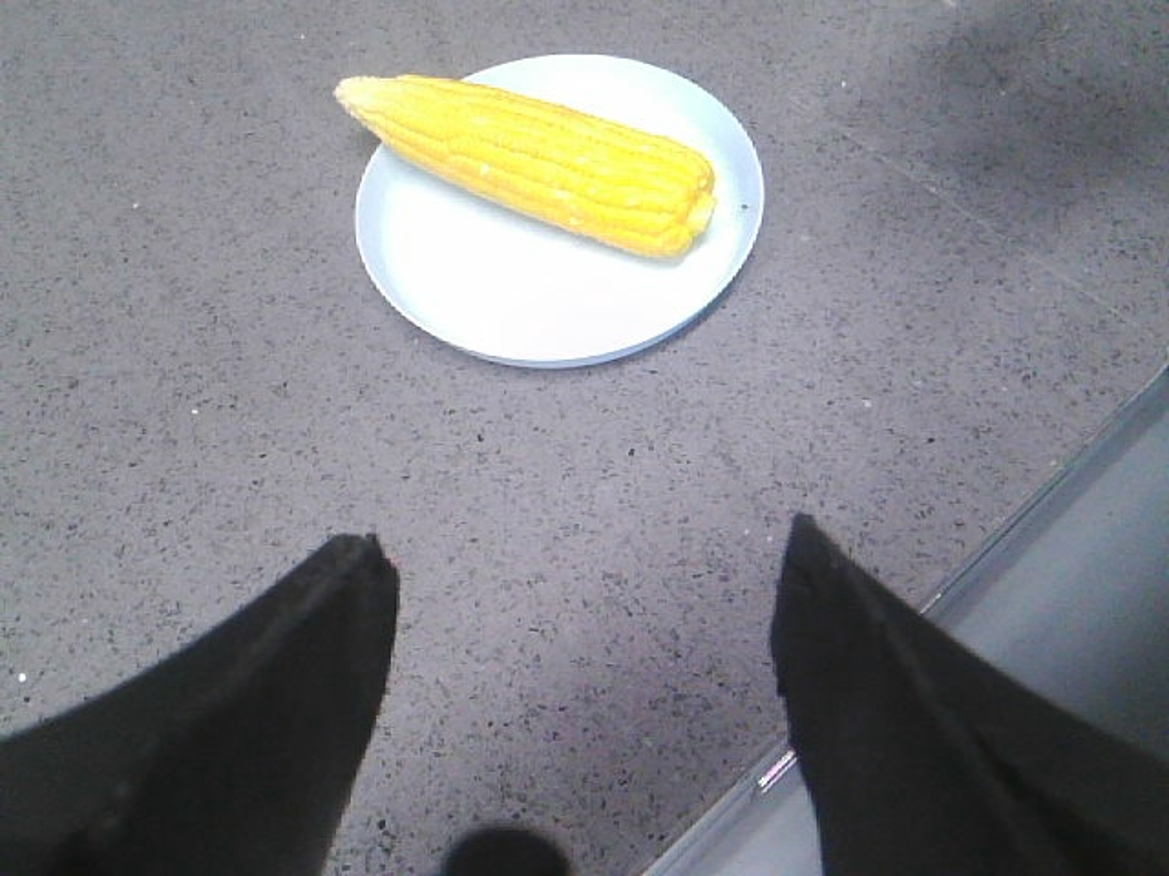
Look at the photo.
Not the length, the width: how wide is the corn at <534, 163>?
4.6 cm
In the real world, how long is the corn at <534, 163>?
18.5 cm
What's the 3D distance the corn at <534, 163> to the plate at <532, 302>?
5.8 cm
